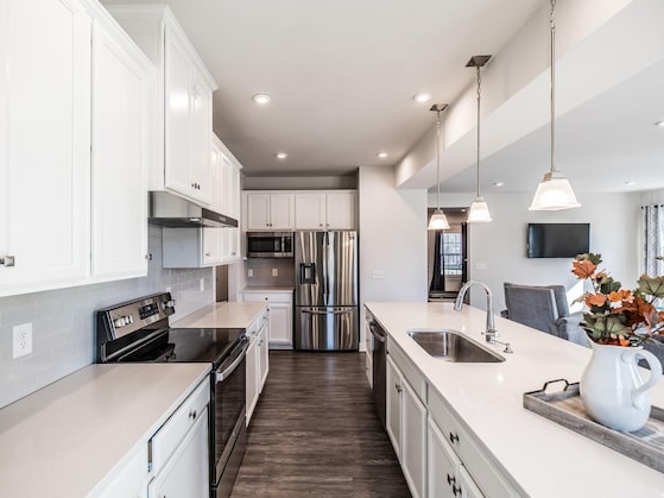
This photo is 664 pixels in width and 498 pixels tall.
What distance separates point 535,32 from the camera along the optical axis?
171 centimetres

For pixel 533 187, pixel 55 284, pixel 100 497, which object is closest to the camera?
pixel 100 497

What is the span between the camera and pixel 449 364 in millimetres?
1620

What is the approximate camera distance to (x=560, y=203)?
160 centimetres

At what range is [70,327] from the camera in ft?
4.68

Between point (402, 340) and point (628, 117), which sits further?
point (628, 117)

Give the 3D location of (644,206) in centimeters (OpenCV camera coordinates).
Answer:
(617, -85, 687)

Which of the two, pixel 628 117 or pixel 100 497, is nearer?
pixel 100 497

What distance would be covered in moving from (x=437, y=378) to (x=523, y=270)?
21.1ft

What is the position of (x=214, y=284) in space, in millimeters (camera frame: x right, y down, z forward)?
(-1225, 370, 3394)

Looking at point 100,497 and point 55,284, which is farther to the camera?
point 55,284

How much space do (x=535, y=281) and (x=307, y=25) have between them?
691cm

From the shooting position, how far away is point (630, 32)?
4.41ft

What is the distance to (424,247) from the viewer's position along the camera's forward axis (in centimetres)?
485

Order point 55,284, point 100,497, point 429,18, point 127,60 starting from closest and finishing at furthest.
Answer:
point 100,497
point 55,284
point 127,60
point 429,18

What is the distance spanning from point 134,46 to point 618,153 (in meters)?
5.22

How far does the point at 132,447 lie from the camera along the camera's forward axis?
91cm

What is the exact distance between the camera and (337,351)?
478cm

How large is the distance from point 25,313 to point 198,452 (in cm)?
92

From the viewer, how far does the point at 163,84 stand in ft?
5.43

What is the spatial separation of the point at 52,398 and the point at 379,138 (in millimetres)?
3417

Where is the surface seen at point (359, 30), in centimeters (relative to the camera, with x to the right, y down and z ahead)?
(15, -119, 183)

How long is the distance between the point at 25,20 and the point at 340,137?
2936mm
